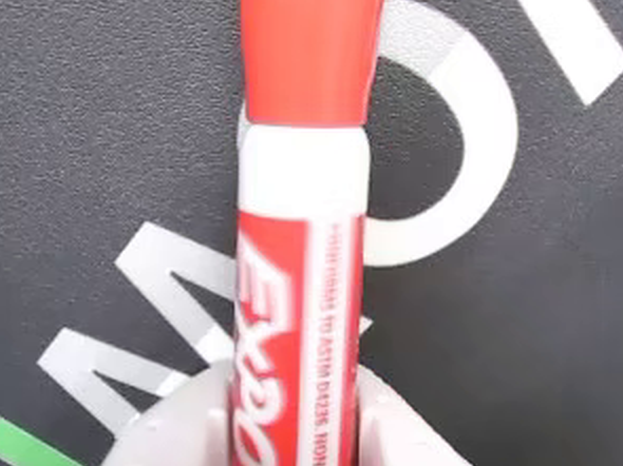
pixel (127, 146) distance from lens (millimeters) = 90
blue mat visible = NO
